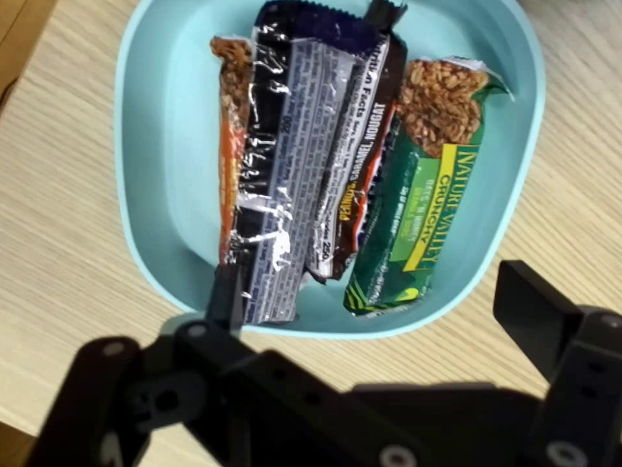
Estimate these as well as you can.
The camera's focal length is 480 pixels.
**Question:** What depth does the camera see the orange-wrapped bar near <232, 155> at in centimetres?
**Answer:** Estimated at 20.4 cm.

**Question:** what is distance of the teal tray near <178, 162> to the camera
Measure in centimetres.
**Answer:** It's about 24.3 cm away.

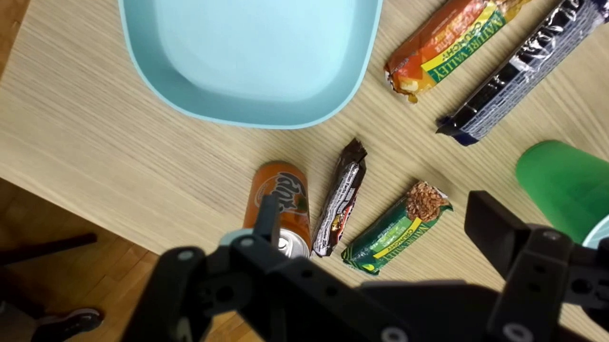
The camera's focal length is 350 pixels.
**Question:** What depth does the camera see the orange soda can near <273, 188> at in centimetres?
**Answer:** Estimated at 30.7 cm.

**Question:** what is distance of the dark brown candy bar near <339, 204> to the camera
Measure in centimetres.
**Answer:** It's about 34.2 cm away.

